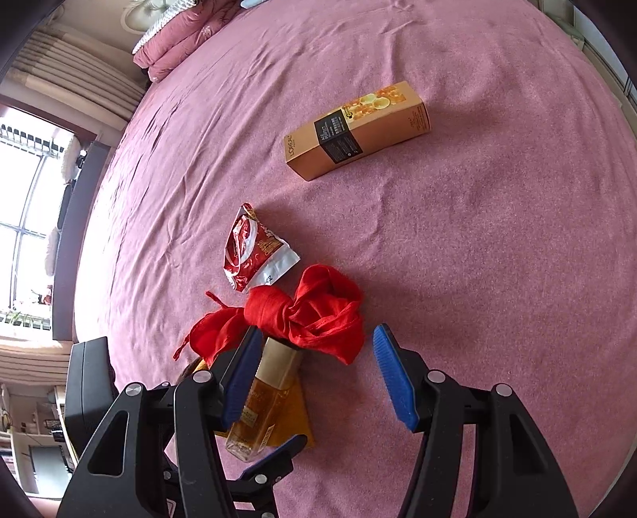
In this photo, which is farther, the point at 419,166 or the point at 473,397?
the point at 419,166

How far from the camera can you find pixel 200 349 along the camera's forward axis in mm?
182

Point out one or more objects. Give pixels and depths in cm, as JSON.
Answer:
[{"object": "red satin pouch", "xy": [319, 311], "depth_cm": 15.5}]

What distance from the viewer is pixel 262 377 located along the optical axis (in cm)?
17.2

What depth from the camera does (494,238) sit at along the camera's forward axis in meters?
0.139

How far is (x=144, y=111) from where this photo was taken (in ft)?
2.799

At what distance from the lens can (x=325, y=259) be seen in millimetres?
199

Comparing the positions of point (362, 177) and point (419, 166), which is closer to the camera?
point (419, 166)

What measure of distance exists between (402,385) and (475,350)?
0.301ft

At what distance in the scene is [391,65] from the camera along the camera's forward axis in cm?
19.5

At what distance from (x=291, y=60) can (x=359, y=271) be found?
356 mm

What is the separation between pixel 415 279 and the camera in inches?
6.38

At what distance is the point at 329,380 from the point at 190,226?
272 millimetres

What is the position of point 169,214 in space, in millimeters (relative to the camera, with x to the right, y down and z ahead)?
(-245, -88, 347)

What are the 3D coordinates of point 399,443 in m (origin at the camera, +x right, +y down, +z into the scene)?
(0.062, 0.131, 0.141)

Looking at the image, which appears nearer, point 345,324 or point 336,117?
point 345,324

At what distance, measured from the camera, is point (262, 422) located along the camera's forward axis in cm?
16.2

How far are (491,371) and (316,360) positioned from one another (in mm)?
134
